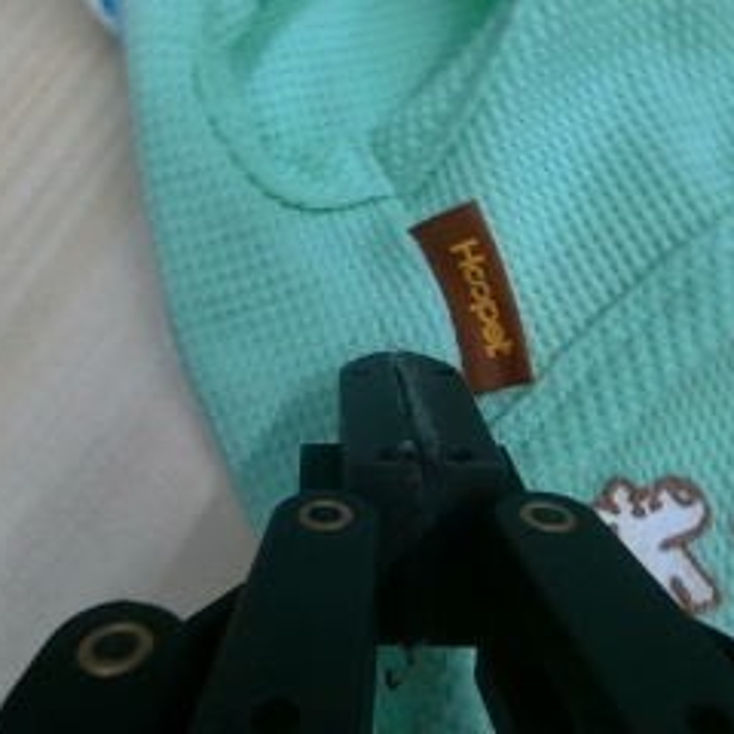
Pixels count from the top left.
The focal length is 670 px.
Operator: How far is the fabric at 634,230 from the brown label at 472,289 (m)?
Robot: about 0.026 m
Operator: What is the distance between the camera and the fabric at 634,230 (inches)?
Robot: about 3.9 in
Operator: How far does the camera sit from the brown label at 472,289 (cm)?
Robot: about 10.1 cm
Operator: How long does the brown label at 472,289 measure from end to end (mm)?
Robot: about 28 mm
